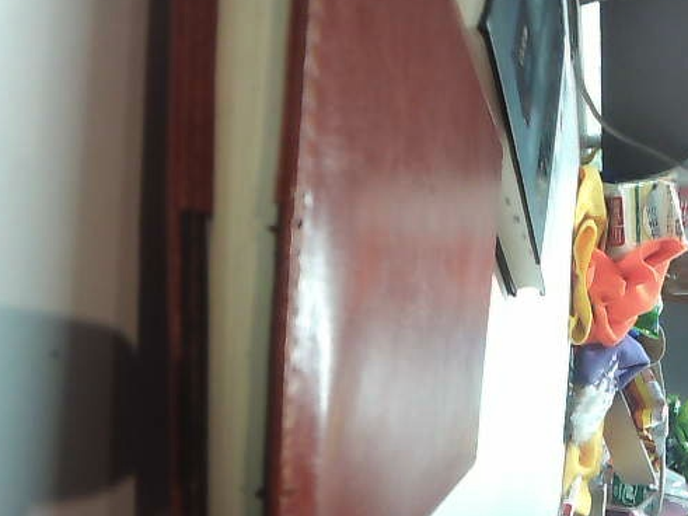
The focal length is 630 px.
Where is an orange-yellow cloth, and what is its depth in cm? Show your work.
Pixel: (590, 218)
Edge pixels: (584, 341), (592, 168)
Size in pixels = √((592 - 584)² + (341 - 168)²) = 173 px
True size ≈ 24.1 cm
Distance from the camera = focal length × true size / size in pixels = 630 × 24.1 / 173 = 87.8 cm
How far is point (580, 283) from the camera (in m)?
0.872
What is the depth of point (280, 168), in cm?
8.2
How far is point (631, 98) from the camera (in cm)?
88.3
